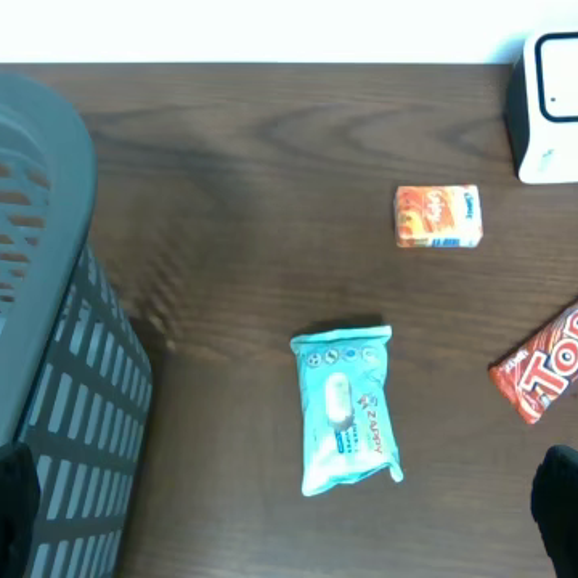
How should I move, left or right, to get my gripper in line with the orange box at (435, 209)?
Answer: right
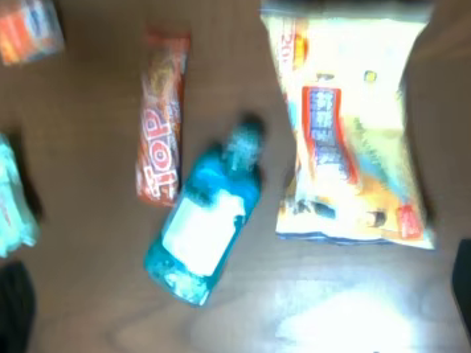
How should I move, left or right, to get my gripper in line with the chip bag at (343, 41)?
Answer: right
